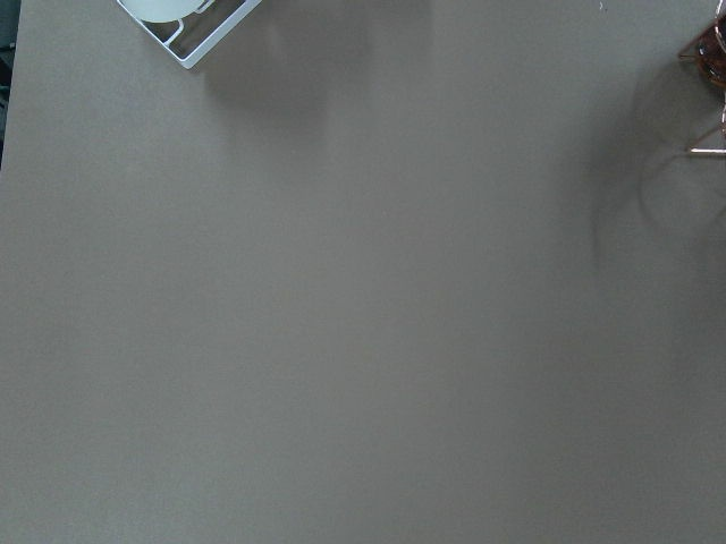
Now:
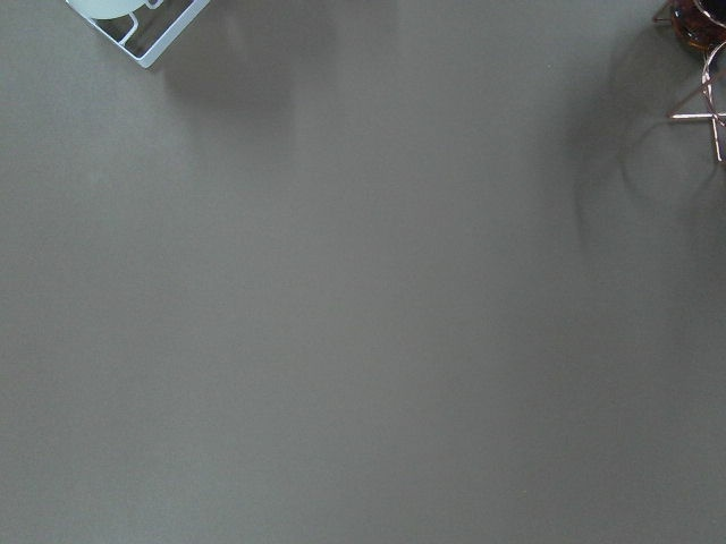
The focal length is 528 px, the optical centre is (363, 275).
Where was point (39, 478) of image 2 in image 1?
[59, 454]
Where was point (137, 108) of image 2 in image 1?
[177, 106]
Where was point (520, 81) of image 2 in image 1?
[545, 105]
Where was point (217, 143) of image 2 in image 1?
[251, 145]
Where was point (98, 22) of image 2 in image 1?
[145, 23]
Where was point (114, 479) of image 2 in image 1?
[130, 460]
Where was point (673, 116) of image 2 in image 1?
[691, 149]
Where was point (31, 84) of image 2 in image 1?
[77, 77]
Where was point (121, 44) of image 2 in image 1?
[166, 45]
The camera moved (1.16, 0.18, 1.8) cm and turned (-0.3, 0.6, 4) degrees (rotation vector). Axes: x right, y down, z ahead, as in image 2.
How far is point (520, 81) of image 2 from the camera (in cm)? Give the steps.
Match in image 1: (545, 105)
Lens distortion: small
Corrected for the turn = (545, 105) rotated by (0.3, -0.6, -4) degrees = (527, 90)
Disparity in y = 90 - 81 = 9 px, too small to triangulate
Depth by eye: about 45.3 cm
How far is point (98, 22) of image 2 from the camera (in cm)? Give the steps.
Match in image 1: (145, 23)
Lens distortion: small
Corrected for the turn = (145, 23) rotated by (0.3, -0.6, -4) degrees = (121, 35)
Disparity in x = 121 - 98 = 23 px
Pixels from centre = 121 - 363 = -242 px
Depth = (focal length * move right - pixels from centre * move ahead) / disparity = (528 * 1.16 - (-242) * 1.8) / 23 = (612.48 - (-435.6)) / 23 = 1048.08 / 23 = 45.6 cm
